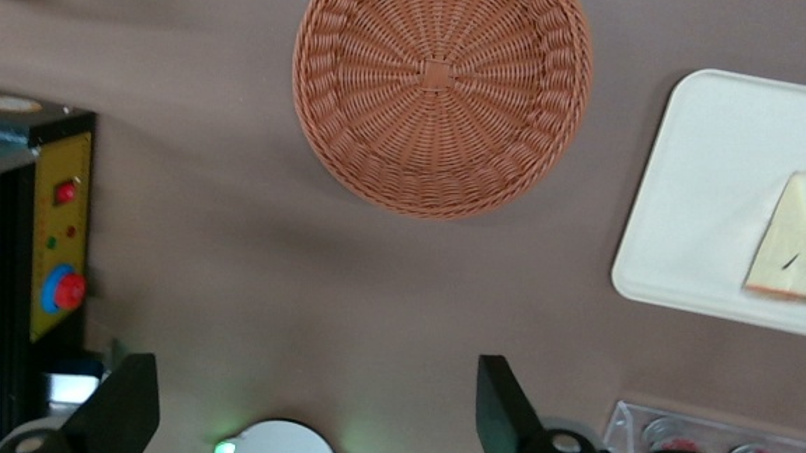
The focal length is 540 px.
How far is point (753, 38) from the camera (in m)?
0.547
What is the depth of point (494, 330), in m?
0.667
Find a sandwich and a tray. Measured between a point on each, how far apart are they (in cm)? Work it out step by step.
Sandwich: at (780, 255), depth ~ 60.2 cm
Tray: at (694, 196), depth ~ 59.4 cm
Offset across the image ~ 12.0 cm
Depth offset = 60.2 - 59.4 = 0.8 cm
Distance = sqrt(offset across the image**2 + depth offset**2) = sqrt(12.0**2 + 0.8**2) = 12.0 cm
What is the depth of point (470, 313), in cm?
66.4
